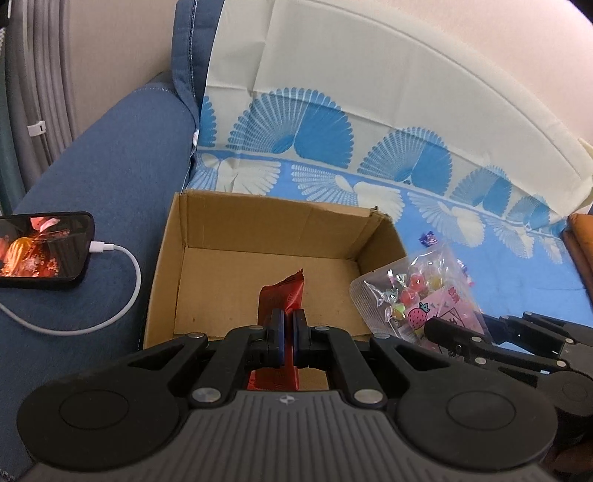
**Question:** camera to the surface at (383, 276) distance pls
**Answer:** 8.4 inches

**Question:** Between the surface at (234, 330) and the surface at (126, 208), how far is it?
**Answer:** 9.1 inches

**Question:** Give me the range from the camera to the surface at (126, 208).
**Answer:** 10.1 inches

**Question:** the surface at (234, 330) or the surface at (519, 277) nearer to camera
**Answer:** the surface at (234, 330)

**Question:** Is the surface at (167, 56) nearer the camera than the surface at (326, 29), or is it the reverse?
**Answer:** the surface at (326, 29)

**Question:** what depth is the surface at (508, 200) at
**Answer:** 26.7 inches

